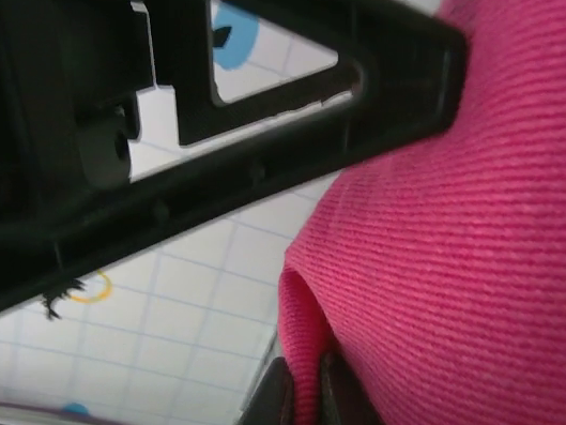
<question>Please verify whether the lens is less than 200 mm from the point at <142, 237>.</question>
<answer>yes</answer>
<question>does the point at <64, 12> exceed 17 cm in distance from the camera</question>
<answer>no</answer>
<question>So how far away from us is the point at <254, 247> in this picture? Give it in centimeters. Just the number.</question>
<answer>58.1</answer>
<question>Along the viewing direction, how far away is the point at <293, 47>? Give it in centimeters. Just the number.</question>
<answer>48.4</answer>
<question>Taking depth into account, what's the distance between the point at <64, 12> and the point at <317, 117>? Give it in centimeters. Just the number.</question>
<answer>7.6</answer>
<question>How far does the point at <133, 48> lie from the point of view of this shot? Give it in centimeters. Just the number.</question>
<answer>13.7</answer>
